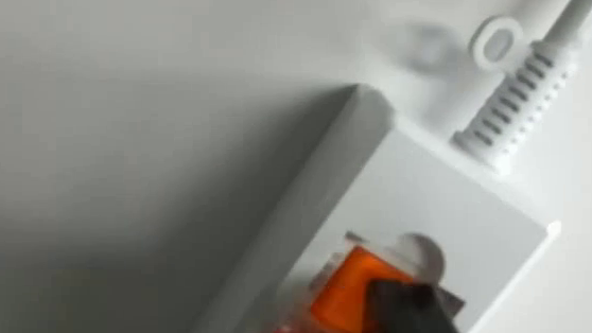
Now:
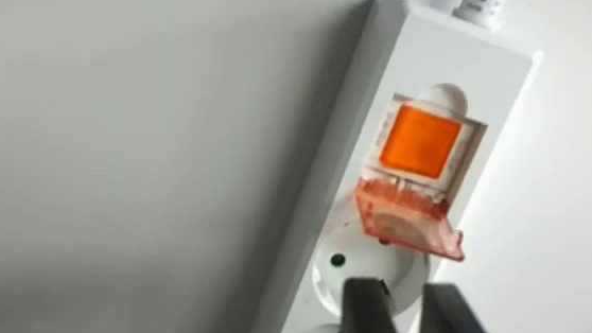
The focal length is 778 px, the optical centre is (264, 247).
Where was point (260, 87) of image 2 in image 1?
[177, 167]
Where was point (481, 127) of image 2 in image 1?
[456, 302]
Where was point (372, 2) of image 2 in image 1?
[350, 95]
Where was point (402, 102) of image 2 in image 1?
[357, 243]
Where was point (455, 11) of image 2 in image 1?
[456, 136]
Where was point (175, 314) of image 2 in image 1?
out of view
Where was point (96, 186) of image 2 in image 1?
out of view
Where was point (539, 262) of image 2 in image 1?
out of view
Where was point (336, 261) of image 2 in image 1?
out of view
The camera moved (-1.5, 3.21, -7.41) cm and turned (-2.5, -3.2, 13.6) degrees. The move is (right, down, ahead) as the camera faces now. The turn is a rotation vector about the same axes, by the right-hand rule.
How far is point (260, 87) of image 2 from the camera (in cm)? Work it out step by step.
In image 1: (177, 167)
Lens distortion: small
With the camera's turn undone = (177, 167) rotated by (2.5, 3.2, -13.6) degrees = (200, 151)
Shift in y = 151 - 87 = 64 px
Pixels from centre = 151 - 247 = -96 px
Depth = (focal length · move down - pixels from centre · move ahead) / shift = (778 · 3.21 - (-96) · (-7.41)) / 64 = (2497.38 - 711.36) / 64 = 1786.02 / 64 = 27.9 cm
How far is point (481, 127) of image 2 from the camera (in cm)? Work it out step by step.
In image 1: (456, 302)
Lens distortion: small
With the camera's turn undone = (456, 302) rotated by (2.5, 3.2, -13.6) degrees = (506, 216)
Shift in y = 216 - 127 = 89 px
Pixels from centre = 216 - 247 = -31 px
Depth = (focal length · move down - pixels from centre · move ahead) / shift = (778 · 3.21 - (-31) · (-7.41)) / 89 = (2497.38 - 229.71) / 89 = 2267.67 / 89 = 25.5 cm
